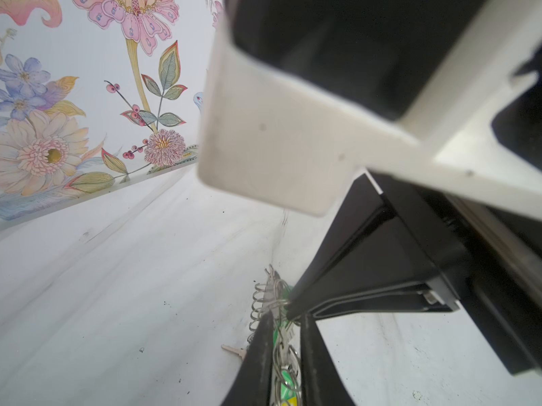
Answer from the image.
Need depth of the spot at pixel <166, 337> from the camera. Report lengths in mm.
Around 265 mm.
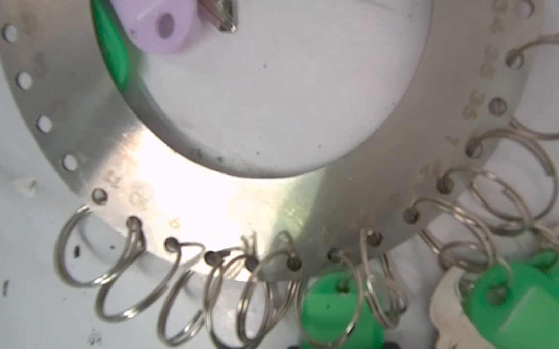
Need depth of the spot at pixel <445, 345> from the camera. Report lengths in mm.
Around 90 mm.
